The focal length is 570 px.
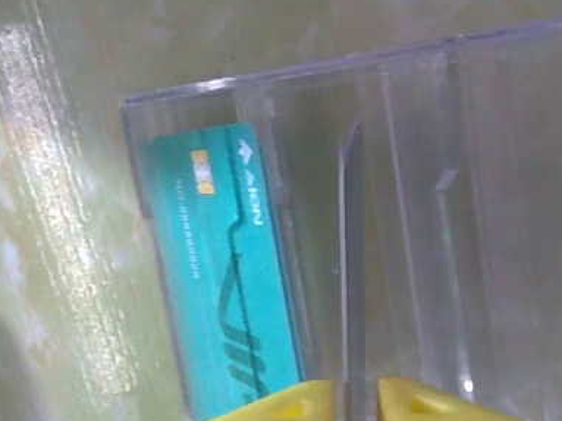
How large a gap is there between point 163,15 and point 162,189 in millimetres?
50

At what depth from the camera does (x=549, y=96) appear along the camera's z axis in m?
0.15

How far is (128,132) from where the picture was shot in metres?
0.17

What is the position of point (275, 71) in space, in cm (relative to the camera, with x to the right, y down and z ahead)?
(-0.1, -3.9, 16.1)

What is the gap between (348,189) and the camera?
0.16 meters

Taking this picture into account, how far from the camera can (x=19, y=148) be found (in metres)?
0.18

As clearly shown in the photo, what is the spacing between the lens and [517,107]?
15.0 centimetres

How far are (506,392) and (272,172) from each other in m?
0.10

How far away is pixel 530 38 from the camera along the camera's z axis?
14.6cm

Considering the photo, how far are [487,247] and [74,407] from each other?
14.0 cm

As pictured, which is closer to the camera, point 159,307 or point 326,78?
point 326,78

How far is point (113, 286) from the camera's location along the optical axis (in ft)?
0.60

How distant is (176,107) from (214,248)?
0.157 ft

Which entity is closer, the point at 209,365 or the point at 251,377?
the point at 251,377

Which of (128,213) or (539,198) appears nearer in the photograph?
(539,198)

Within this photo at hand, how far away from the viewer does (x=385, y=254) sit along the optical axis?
16.4 cm

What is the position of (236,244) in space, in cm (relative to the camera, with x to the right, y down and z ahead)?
(-1.0, 0.8, 13.4)

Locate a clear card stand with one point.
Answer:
[548, 241]
